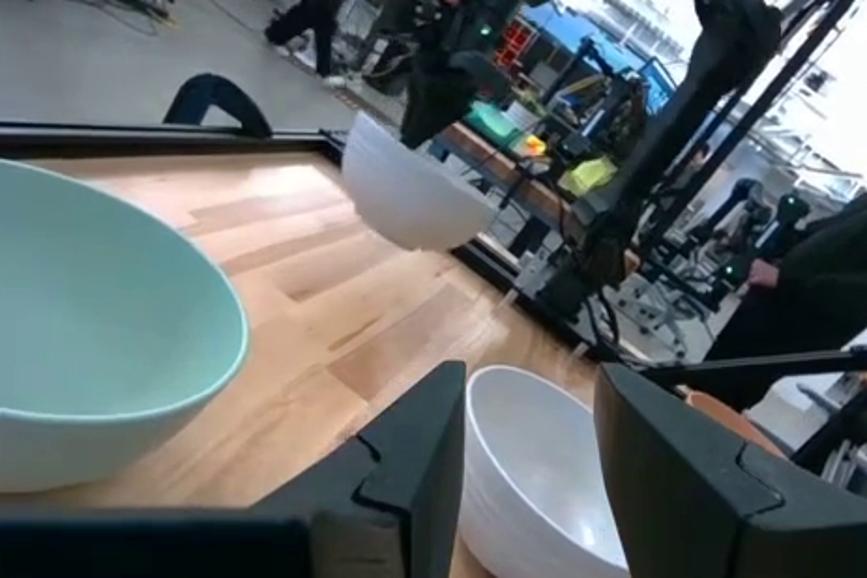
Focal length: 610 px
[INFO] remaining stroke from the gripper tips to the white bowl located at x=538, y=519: 143 mm.
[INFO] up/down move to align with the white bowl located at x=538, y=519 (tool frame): Down: 152 mm.
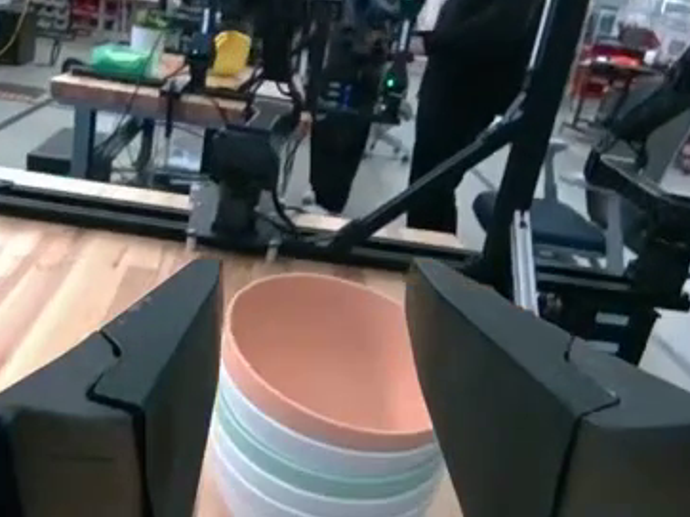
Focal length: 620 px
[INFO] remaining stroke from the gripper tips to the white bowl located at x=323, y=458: 155 mm.
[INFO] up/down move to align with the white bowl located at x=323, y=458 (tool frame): Down: 189 mm.
